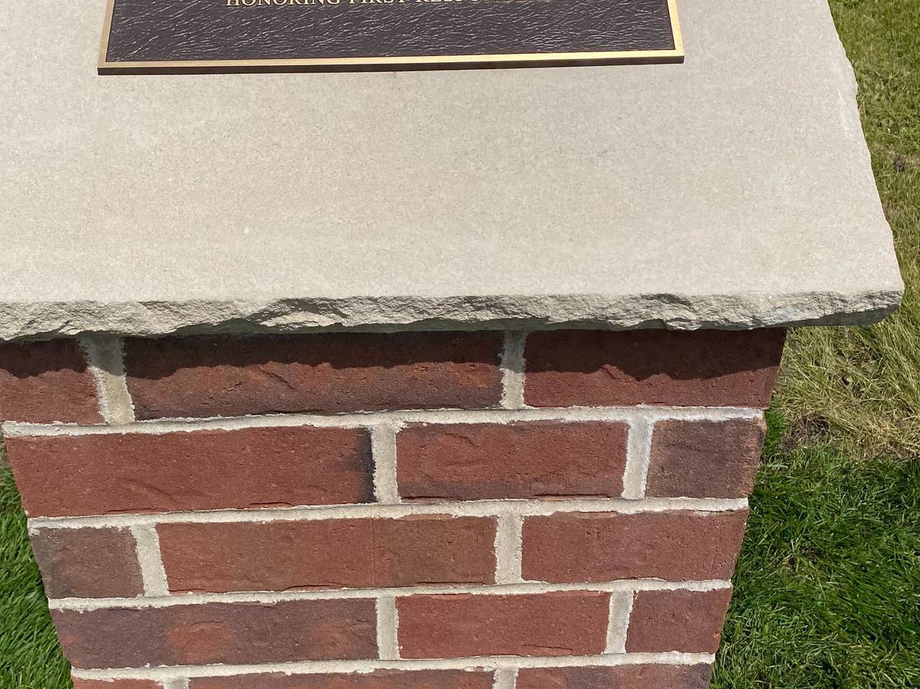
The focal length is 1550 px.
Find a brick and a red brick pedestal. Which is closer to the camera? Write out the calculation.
Brick: at (311, 372), depth ≈ 84.0 cm
Red brick pedestal: at (392, 592), depth ≈ 93.1 cm
Compare the depths: 84.0 < 93.1
Closer to the camera: brick
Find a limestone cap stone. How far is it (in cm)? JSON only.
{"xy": [390, 145], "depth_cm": 84.0}
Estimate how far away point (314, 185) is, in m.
0.82
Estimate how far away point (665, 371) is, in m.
0.84
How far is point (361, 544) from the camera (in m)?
0.91
